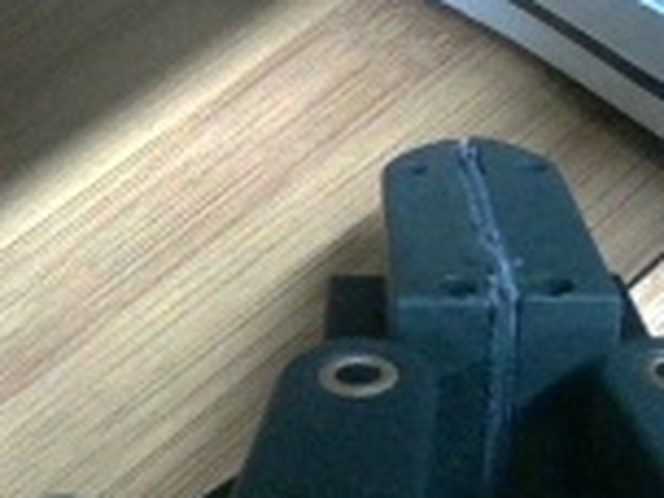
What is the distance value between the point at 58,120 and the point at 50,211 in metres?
0.015

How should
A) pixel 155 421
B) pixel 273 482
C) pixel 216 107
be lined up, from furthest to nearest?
pixel 216 107 → pixel 155 421 → pixel 273 482

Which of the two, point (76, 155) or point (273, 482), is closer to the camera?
point (273, 482)

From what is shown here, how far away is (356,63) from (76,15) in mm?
46

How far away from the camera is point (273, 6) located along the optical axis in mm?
139

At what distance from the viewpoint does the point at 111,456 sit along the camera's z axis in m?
0.109

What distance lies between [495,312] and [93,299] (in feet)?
0.204

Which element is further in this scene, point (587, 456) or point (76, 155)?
point (76, 155)

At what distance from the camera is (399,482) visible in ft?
0.195

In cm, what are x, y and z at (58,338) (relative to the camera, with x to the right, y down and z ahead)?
(-3.3, 1.1, 11.8)

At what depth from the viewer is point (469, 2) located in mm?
121

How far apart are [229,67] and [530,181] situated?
0.058 metres

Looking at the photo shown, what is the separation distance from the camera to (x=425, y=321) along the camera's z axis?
76 mm

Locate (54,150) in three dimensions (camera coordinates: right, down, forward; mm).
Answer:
(-38, -14, 133)

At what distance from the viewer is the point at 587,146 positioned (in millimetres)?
118

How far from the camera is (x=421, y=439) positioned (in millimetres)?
63

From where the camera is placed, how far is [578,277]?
3.00 inches

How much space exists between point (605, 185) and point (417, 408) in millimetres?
59

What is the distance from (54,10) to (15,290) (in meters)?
0.049

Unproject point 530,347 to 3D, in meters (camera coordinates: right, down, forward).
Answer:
(0.016, 0.008, 0.075)

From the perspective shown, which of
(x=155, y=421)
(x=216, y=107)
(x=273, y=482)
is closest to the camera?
(x=273, y=482)

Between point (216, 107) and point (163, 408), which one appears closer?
point (163, 408)

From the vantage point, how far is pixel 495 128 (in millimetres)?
122
